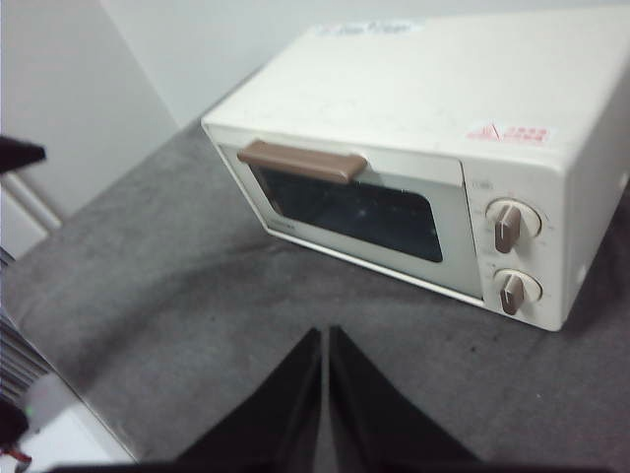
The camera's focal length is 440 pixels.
Along the gripper's pointing direction, how far is the fingertip plane from the cream-white boxy toaster oven at column 447, row 155? No need to be exact.
Answer: 8 in forward.
To center the cream-white boxy toaster oven at column 447, row 155 on the gripper's axis, what sideways and vertical motion is required? No need to be exact.
Answer: Move 3 in to the right and 1 in up to align with the cream-white boxy toaster oven at column 447, row 155.
